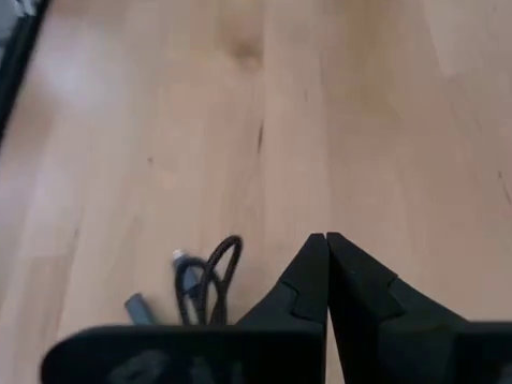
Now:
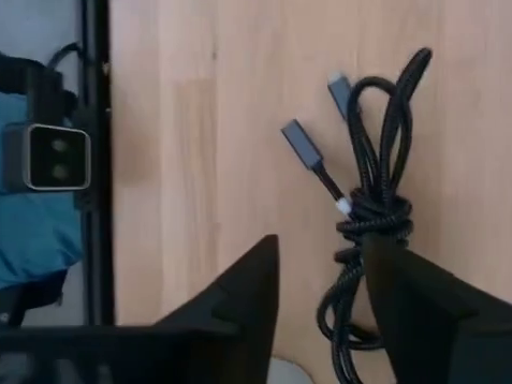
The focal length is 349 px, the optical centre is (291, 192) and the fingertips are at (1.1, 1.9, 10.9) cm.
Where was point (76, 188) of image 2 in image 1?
out of view
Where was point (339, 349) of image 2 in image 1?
out of view
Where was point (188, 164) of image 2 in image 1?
[23, 342]
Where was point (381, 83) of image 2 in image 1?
[198, 263]
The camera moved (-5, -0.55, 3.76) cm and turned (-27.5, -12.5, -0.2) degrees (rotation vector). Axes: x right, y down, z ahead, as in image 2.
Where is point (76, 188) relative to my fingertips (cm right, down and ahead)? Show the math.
Match in image 1: out of view, so can't triangulate
Depth by eye ≈ 24.7 cm
Right of the camera ≈ -15.4 cm
Down from the camera ≈ -0.3 cm
Offset = (right, down, depth) - fingertips = (-15.4, -0.3, 24.7) - (1.1, 1.9, 10.9) = (-16.5, -2.2, 13.8) cm
Between the fingers? no
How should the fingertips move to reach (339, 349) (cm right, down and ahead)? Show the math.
Match in image 1: out of view, so can't triangulate
Depth by eye ≈ 19.5 cm
Right of the camera = (x - centre x) · depth / focal length = (339 - 291) · 19.5 / 349 = 2.7 cm
Down from the camera = (y - centre y) · depth / focal length = (349 - 192) · 19.5 / 349 = 8.8 cm
Offset = (right, down, depth) - fingertips = (2.7, 8.8, 19.5) - (1.1, 1.9, 10.9) = (1.6, 6.9, 8.6) cm
Between the fingers? no
